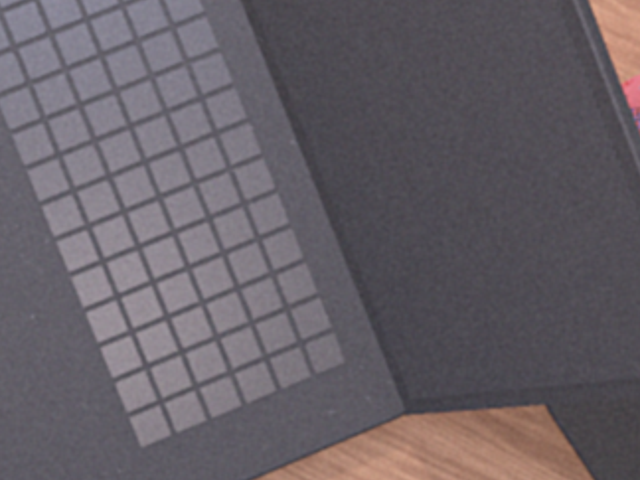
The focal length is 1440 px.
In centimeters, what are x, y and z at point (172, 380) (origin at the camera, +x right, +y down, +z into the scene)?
(-7.4, 7.0, 72.2)

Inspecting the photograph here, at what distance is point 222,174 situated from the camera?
722 millimetres

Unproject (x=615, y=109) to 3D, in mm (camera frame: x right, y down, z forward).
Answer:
(114, -50, 559)

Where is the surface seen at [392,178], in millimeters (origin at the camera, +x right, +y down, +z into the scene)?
(34, -29, 678)

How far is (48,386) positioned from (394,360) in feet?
0.569

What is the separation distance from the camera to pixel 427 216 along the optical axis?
668 millimetres

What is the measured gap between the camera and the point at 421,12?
2.038 ft

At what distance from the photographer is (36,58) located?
70.8cm

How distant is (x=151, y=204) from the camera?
0.717 m

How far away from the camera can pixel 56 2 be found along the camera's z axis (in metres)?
0.708

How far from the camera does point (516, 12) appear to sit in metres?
0.579

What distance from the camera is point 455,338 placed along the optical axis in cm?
68.5

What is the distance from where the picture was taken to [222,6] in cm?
71.9
